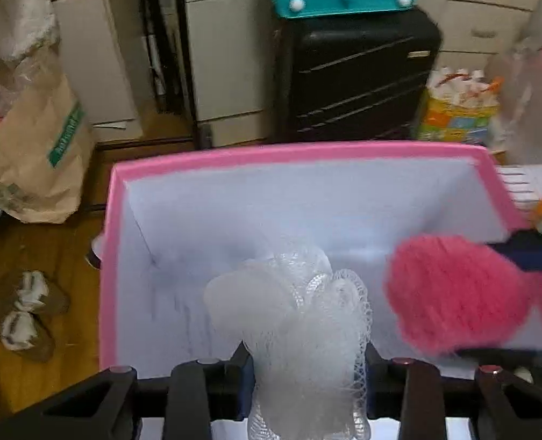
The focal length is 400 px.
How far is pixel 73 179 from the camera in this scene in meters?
0.880

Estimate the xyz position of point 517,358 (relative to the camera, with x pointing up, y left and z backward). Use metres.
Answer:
(-0.050, -0.091, -0.122)

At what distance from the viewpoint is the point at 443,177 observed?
224 millimetres

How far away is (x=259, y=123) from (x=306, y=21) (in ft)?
1.554

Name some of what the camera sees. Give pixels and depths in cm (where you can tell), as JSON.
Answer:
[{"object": "open pink-rimmed white cardboard box", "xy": [298, 151], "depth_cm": 20.0}, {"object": "white mesh bath pouf", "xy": [298, 326]}, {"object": "black hard-shell suitcase", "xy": [351, 74], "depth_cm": 78.1}]

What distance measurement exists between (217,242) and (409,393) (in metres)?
0.183

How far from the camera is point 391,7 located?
721 mm

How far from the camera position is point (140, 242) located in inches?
8.82

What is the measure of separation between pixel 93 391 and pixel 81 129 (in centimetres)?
97.5

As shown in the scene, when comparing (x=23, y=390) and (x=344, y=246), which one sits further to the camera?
(x=23, y=390)

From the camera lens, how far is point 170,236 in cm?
23.9

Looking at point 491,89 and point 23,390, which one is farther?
point 491,89

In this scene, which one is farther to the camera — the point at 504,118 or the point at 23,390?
the point at 504,118

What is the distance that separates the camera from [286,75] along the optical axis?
0.798 metres

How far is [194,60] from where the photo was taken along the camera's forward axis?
36.06 inches

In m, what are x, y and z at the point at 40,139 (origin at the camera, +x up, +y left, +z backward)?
(0.180, 0.500, -0.757)

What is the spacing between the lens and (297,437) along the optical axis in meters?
0.111

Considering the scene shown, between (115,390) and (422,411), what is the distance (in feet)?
0.232
